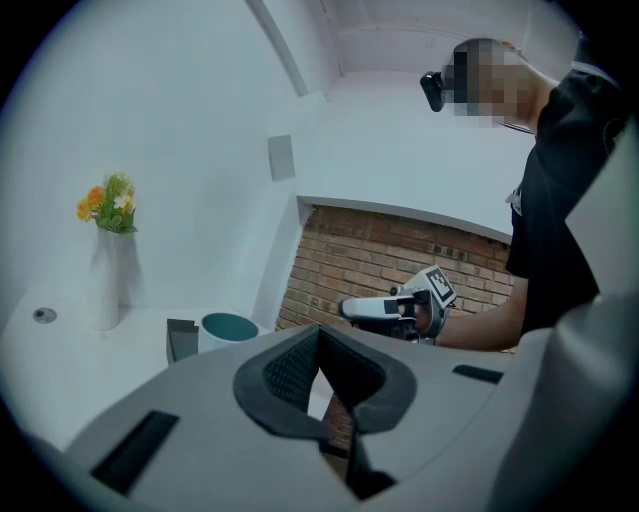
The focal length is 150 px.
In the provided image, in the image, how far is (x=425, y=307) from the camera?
6.96 inches

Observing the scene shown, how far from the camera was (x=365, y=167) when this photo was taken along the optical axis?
2.185 ft

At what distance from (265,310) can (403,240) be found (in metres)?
0.779

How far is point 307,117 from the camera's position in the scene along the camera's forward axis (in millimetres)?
771

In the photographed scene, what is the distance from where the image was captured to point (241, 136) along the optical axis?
512 millimetres

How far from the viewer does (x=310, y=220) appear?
876mm

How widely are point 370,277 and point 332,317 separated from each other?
271mm

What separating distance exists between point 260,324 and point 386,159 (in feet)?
3.417

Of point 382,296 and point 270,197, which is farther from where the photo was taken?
point 270,197

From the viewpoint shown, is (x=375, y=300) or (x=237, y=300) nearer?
(x=375, y=300)

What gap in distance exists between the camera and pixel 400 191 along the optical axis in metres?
0.593

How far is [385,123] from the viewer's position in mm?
696

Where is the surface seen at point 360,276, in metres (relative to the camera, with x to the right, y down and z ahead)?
(0.200, 0.108, 0.719)

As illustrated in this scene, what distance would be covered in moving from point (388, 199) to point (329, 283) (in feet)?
1.594

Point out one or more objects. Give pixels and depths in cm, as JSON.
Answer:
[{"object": "cup", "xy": [228, 328], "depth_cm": 18.4}]

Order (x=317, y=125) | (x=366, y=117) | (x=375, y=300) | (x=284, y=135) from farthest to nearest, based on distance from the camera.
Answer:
(x=317, y=125), (x=366, y=117), (x=284, y=135), (x=375, y=300)

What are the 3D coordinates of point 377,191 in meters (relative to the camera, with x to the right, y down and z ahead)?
(0.259, -0.283, 0.625)

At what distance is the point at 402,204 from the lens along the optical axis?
582 mm
